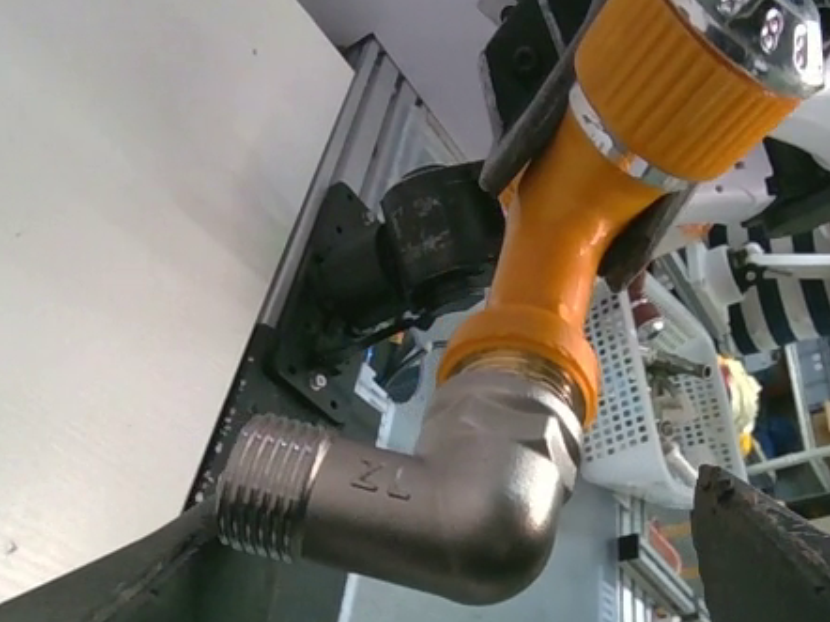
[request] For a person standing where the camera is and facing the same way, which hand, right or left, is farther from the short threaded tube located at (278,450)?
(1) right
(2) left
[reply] 1
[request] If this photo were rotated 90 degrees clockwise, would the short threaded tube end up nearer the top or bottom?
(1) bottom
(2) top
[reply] 2
